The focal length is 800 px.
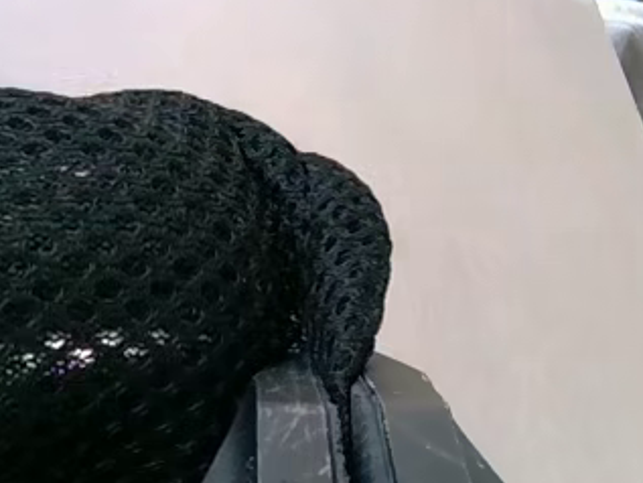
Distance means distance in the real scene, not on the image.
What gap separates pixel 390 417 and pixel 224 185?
0.129ft

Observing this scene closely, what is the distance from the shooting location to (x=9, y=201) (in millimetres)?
82

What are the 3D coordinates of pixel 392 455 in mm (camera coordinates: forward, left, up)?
(66, -6, -18)

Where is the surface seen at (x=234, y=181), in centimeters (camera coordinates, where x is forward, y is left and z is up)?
(10.0, 1.1, 0.7)

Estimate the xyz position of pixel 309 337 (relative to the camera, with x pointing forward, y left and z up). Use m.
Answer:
(0.089, 0.001, -0.011)

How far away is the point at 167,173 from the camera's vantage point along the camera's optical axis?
0.095m

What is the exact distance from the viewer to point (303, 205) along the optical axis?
0.098 meters

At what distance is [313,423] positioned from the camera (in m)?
0.071

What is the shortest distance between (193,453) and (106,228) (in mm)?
27

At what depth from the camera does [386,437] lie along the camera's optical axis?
0.226 ft

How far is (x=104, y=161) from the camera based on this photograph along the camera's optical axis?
91 mm

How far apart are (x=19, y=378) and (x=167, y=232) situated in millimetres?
24

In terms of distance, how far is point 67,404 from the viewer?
3.03 inches

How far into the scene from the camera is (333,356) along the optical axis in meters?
0.082

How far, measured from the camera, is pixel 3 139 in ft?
0.289

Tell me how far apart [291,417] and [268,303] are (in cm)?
2.3
